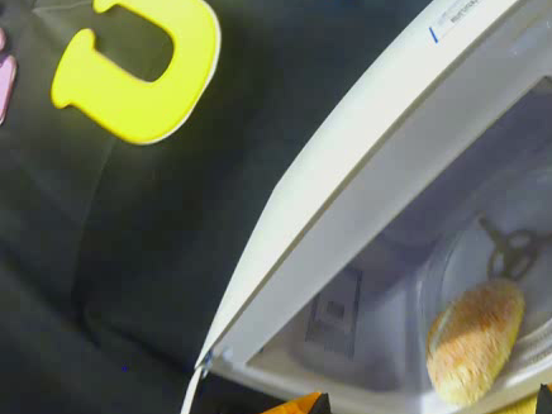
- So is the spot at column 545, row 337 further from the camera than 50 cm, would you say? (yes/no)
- No
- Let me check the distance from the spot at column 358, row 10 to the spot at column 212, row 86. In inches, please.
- ~9.8 in
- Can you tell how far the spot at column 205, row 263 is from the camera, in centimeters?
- About 73.9 cm.
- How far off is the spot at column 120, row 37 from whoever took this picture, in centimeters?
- I'd estimate 60.5 cm.
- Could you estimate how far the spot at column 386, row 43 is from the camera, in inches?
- Maybe 20.2 in.
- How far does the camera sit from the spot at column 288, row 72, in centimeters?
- Estimated at 56.8 cm.
